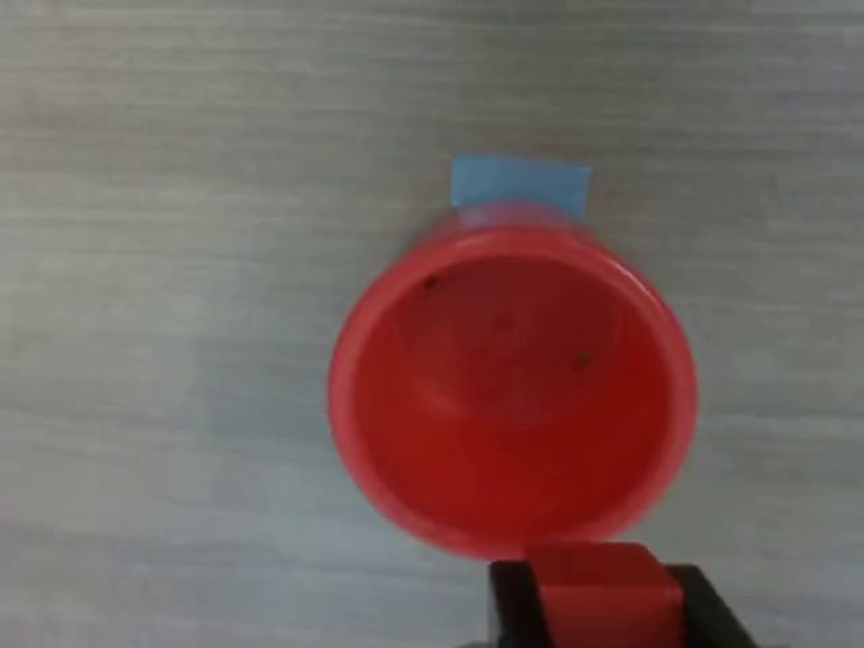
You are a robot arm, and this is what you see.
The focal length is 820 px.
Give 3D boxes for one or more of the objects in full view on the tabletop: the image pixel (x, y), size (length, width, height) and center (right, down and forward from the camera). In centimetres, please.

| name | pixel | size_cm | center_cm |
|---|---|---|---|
| red plastic cup | [509, 384] | [9.1, 8.8, 7.7] | [2.2, 0.7, 24.8] |

